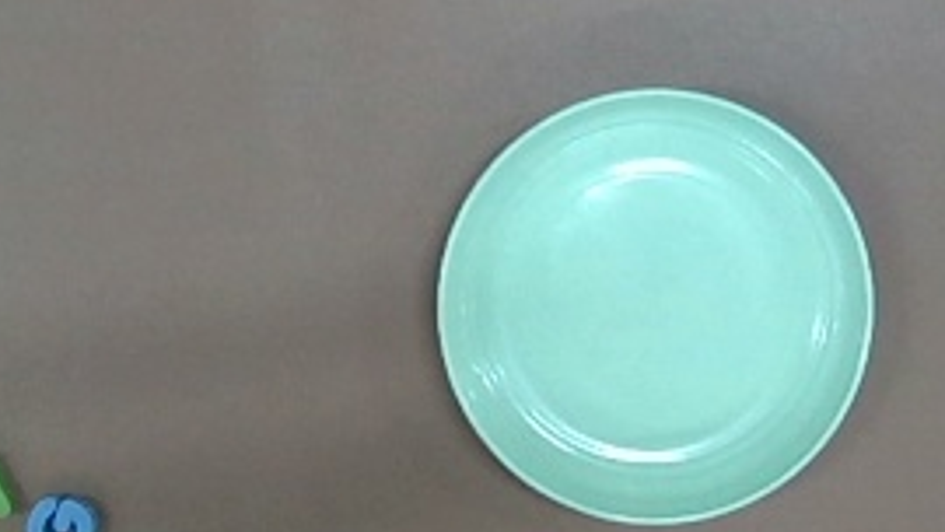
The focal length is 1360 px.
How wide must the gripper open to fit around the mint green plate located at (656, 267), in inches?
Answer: ~7.9 inches
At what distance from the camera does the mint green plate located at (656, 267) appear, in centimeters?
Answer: ~63.7 centimeters
